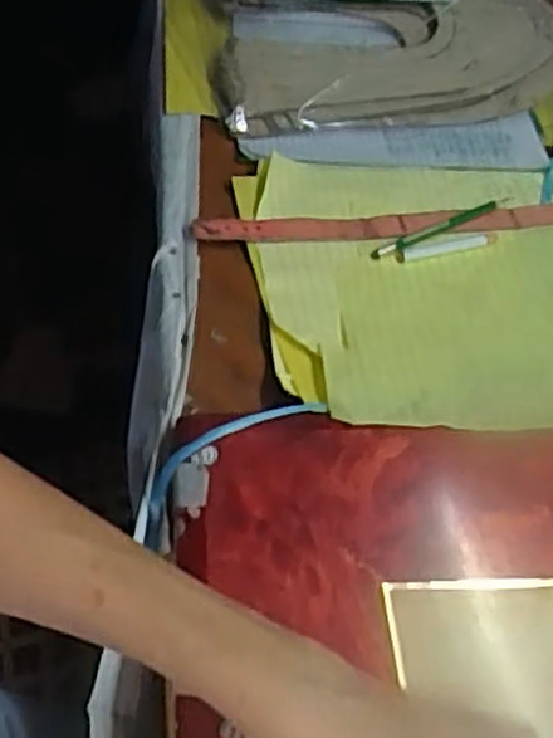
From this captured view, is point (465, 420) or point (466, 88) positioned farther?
point (466, 88)

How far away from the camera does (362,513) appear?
47.7 centimetres

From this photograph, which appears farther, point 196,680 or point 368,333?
point 368,333

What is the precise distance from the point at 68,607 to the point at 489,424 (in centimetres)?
26.9

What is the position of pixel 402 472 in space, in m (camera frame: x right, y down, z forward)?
(0.068, 0.054, 0.491)

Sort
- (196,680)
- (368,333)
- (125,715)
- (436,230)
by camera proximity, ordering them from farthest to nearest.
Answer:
(436,230), (368,333), (125,715), (196,680)

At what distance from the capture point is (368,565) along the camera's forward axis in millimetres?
464

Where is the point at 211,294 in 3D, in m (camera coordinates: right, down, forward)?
(-0.044, -0.051, 0.586)

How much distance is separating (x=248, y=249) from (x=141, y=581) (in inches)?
11.75

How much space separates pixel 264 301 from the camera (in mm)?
578

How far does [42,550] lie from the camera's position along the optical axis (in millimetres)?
349

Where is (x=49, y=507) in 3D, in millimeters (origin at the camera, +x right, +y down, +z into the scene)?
(-94, 56, 365)

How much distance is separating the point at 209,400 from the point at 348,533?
4.77 inches

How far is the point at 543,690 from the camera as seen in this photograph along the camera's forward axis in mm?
434

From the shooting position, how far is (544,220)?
2.190 feet

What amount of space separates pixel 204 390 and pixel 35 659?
0.740ft

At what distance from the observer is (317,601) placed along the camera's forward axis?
441 mm

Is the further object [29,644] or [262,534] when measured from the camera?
[29,644]

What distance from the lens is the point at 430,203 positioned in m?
0.65

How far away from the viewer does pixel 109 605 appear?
34.7 cm

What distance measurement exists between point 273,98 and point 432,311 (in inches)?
9.39

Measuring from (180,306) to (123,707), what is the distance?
234 mm

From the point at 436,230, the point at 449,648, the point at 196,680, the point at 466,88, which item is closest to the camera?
the point at 196,680
